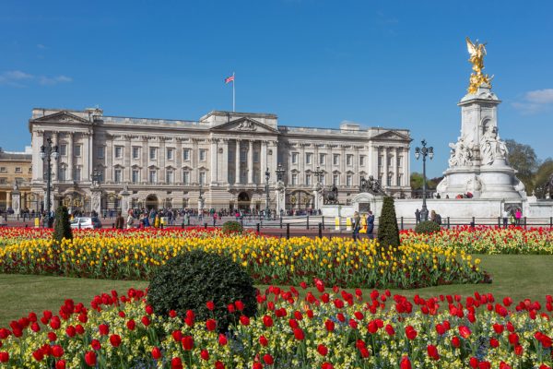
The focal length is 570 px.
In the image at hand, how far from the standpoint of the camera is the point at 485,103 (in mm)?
38469

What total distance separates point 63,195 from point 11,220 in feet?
80.4

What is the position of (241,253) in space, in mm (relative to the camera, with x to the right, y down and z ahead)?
(-862, 1668, 13945)

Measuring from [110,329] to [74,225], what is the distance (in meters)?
26.4

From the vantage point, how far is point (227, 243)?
15750 millimetres

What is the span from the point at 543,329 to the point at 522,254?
13.7 metres

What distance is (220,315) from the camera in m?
6.66

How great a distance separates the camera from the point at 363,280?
12.2 meters

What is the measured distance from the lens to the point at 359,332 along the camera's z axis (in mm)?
6168

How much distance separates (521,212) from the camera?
111 feet

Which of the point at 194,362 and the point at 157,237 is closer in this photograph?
the point at 194,362

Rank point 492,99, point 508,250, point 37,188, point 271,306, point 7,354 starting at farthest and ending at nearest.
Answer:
point 37,188, point 492,99, point 508,250, point 271,306, point 7,354

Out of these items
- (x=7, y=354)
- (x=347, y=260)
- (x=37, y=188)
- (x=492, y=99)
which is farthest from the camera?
(x=37, y=188)

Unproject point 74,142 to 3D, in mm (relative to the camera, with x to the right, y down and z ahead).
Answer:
(-28002, -5804, 79438)

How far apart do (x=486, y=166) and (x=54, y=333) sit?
1391 inches

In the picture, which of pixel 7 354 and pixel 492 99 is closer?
pixel 7 354

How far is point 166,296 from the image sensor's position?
6684mm

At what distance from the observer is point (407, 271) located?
1224 centimetres

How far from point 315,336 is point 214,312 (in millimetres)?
1292

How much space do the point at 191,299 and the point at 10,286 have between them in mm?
7750

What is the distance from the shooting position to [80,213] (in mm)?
65188

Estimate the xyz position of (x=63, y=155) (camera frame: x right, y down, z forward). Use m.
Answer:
(-29.32, -3.99, 78.88)
